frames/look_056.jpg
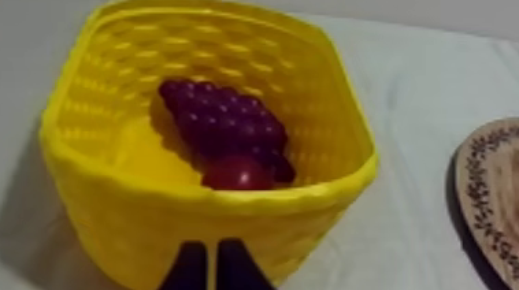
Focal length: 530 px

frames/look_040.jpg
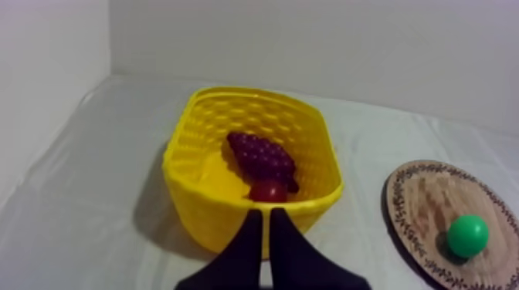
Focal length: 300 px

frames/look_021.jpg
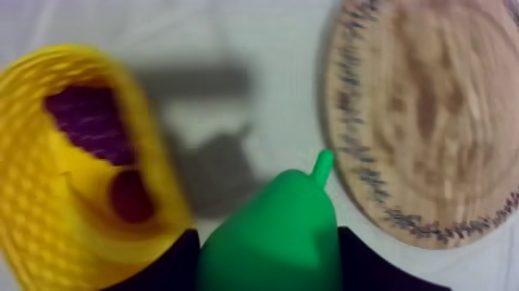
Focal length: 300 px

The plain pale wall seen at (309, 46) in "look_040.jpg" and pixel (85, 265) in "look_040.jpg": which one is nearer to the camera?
pixel (85, 265) in "look_040.jpg"
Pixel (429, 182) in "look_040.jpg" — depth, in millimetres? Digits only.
503
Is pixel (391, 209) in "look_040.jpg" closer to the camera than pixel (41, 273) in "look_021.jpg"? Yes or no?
No.
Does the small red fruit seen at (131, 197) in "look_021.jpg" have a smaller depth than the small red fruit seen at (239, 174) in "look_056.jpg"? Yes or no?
Yes.
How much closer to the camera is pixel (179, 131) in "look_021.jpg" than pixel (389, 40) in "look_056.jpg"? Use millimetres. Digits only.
410
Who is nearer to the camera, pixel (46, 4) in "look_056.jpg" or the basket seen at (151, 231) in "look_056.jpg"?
basket seen at (151, 231) in "look_056.jpg"
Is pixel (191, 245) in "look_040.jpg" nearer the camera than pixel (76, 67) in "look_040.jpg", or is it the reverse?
pixel (191, 245) in "look_040.jpg"
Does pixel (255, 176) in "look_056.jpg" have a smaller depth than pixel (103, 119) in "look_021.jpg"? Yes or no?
No.
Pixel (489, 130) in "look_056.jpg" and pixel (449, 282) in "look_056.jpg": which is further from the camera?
pixel (489, 130) in "look_056.jpg"
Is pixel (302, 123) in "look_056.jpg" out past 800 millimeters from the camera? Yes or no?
No.
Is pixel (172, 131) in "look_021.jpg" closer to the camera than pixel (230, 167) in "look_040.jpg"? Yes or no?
Yes.
